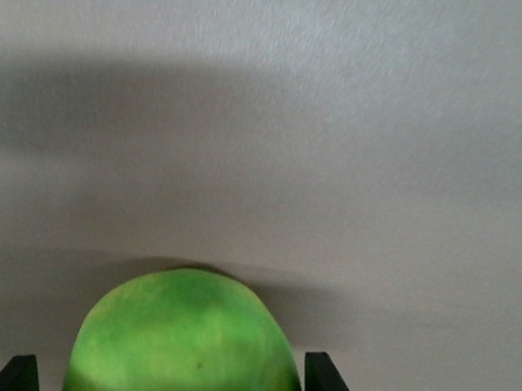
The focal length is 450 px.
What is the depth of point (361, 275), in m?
0.178
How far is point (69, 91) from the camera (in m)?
0.158
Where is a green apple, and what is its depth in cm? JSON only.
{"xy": [181, 383], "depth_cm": 12.4}
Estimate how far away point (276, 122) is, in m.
0.161
